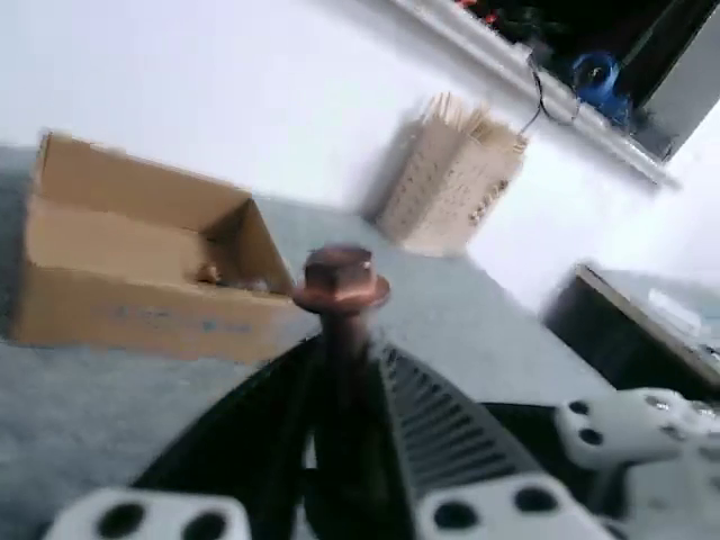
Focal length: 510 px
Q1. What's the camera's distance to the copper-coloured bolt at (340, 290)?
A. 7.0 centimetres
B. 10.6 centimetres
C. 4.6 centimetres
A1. B.

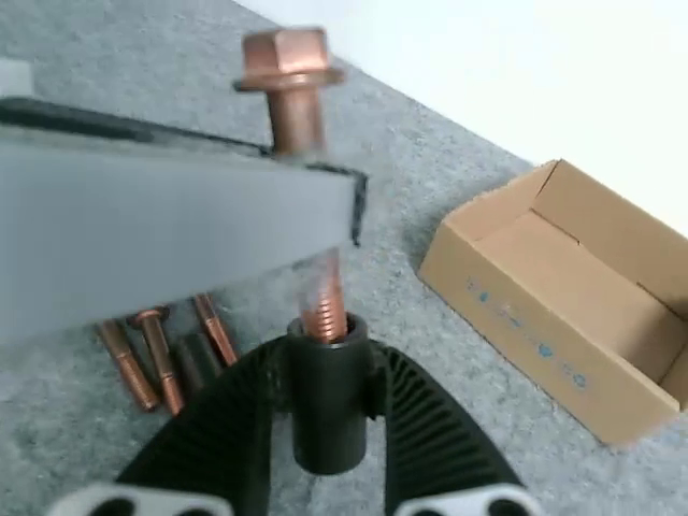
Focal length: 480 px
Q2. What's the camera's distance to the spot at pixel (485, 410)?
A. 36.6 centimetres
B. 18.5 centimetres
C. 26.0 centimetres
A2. C.

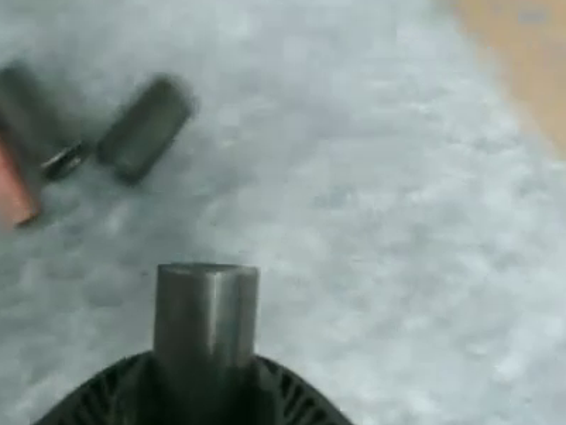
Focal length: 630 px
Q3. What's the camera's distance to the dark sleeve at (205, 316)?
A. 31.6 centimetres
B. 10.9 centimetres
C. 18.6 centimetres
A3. B.

